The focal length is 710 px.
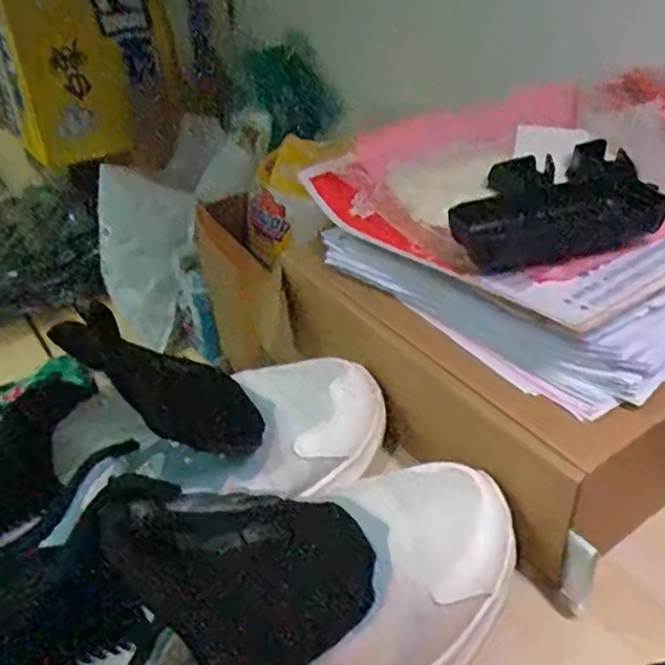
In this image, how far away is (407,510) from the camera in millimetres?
340

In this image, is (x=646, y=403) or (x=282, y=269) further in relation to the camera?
(x=282, y=269)

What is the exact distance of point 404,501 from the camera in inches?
13.57

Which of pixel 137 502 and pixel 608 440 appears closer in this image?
pixel 137 502

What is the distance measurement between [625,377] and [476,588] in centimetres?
12.3

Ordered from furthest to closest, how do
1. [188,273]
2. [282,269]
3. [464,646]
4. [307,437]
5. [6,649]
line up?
[188,273] > [282,269] > [307,437] > [464,646] > [6,649]

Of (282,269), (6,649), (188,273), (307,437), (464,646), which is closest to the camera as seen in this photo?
(6,649)

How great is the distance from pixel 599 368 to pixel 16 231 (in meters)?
0.979

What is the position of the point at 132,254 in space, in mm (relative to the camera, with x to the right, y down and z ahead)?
(-283, -110, 999)

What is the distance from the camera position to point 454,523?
33.2 centimetres

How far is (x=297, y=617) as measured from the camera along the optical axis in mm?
275

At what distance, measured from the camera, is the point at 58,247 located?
1.170 m

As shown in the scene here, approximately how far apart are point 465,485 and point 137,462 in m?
0.156

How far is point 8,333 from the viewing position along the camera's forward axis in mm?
1256

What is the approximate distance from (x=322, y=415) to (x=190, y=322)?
2.207 ft

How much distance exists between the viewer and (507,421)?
0.360 m

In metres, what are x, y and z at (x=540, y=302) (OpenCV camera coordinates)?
(0.105, -0.015, 0.356)

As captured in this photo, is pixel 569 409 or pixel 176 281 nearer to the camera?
pixel 569 409

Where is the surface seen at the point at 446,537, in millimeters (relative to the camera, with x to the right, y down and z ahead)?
(53, 95, 328)

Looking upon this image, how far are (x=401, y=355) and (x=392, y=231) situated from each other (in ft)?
0.260

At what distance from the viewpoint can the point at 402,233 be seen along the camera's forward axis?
16.93 inches

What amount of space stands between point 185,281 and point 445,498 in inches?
27.72

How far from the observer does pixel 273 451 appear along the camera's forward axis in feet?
1.228
